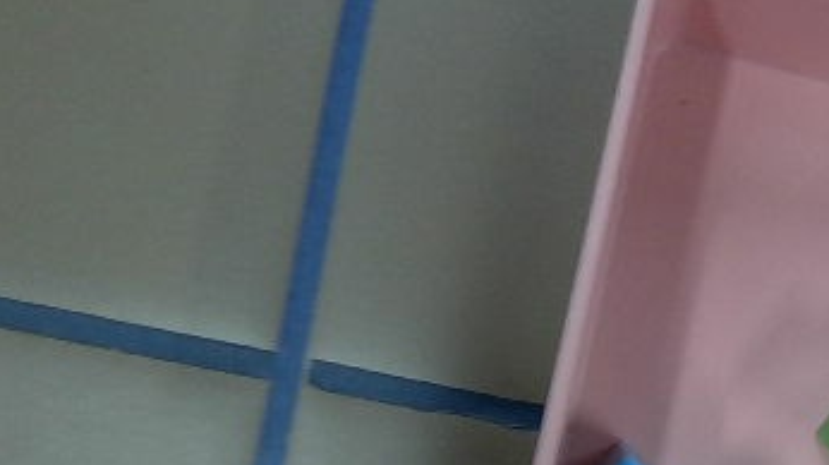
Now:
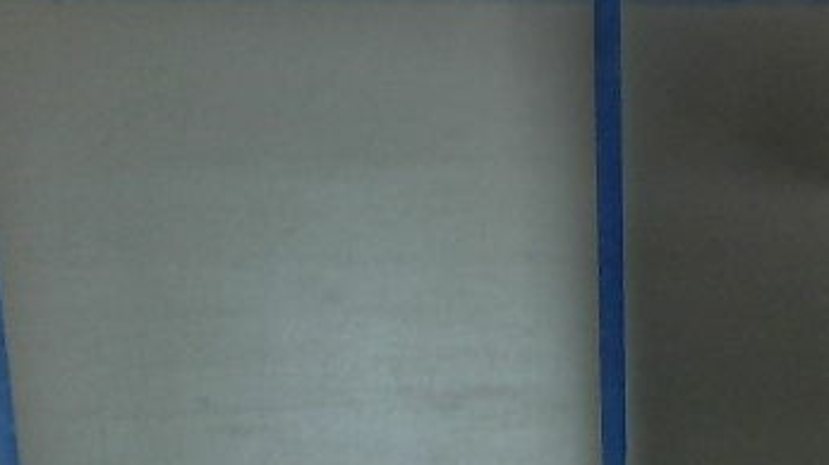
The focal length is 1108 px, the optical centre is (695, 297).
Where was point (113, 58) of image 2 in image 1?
out of view
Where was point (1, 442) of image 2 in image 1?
out of view
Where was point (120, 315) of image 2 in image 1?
out of view
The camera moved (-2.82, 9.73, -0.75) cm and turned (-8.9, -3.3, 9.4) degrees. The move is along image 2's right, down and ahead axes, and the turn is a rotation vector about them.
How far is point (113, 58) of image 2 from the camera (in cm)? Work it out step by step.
In image 1: out of view, so can't triangulate
Estimated depth ≈ 41.9 cm
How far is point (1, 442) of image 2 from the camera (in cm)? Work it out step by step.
In image 1: out of view, so can't triangulate
Estimated depth ≈ 44.1 cm
